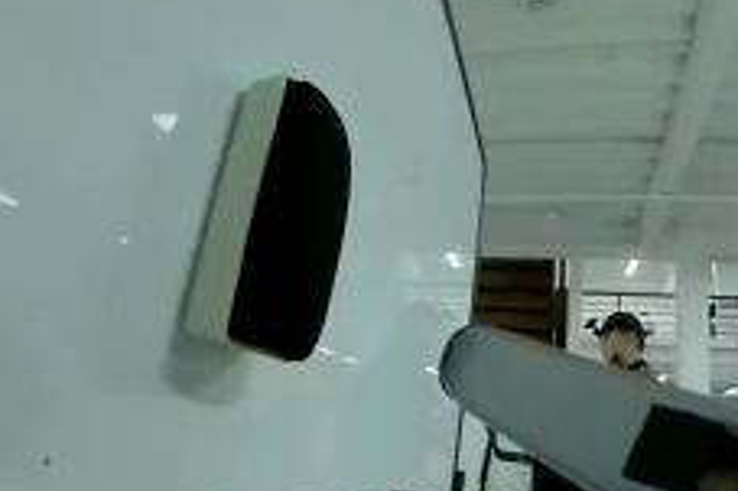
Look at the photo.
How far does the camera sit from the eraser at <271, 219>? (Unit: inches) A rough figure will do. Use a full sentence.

The eraser at <271, 219> appears at a camera distance of 7 inches.

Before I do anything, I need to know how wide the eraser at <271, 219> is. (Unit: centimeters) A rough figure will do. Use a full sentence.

Width-wise, the eraser at <271, 219> comes in at 6 centimeters.

